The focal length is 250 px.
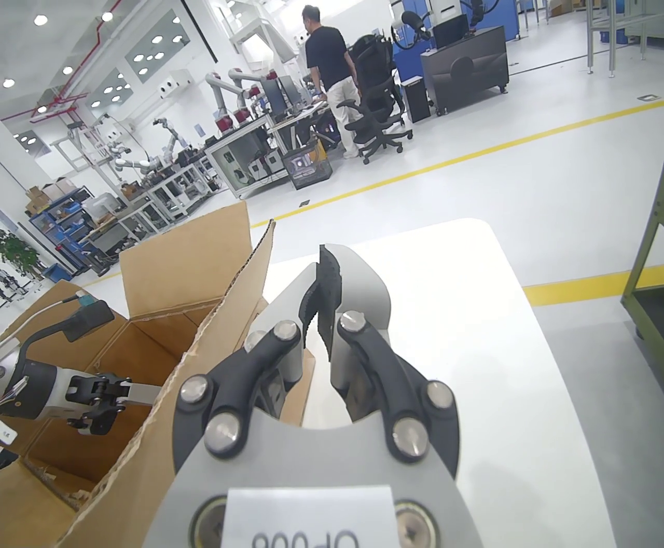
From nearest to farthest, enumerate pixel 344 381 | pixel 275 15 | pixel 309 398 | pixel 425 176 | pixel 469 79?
pixel 344 381, pixel 309 398, pixel 425 176, pixel 469 79, pixel 275 15

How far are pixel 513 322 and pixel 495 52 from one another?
11.748 feet

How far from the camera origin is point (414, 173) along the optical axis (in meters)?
2.165

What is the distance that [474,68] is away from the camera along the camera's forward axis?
8.454 feet

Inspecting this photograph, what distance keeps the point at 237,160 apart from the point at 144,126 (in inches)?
152.10

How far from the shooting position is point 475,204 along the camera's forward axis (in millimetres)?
1512

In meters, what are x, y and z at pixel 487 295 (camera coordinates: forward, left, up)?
(0.342, -0.231, -0.042)

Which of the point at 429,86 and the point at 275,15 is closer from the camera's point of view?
the point at 429,86

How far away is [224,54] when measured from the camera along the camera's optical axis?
4.535 metres

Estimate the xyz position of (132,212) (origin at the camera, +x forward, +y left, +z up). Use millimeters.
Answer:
(4364, 3461, 957)

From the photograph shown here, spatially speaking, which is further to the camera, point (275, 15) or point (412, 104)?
point (275, 15)

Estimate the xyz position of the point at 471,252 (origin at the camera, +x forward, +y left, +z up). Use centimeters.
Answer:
(41.3, -24.9, 2.1)

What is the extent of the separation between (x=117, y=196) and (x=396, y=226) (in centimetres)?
556.8

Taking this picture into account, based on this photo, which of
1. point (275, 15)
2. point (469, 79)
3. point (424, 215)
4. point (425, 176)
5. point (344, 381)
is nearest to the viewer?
point (344, 381)

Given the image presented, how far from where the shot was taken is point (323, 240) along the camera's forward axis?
1.995 meters

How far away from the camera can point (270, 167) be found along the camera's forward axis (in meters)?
3.377

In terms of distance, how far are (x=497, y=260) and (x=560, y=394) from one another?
20.4 cm

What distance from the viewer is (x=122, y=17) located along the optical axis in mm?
3882

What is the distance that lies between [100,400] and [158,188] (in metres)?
5.279

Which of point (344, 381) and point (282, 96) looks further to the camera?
point (282, 96)

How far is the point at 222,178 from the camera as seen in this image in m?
3.583

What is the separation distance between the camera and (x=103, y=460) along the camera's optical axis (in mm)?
366

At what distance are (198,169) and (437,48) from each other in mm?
4509
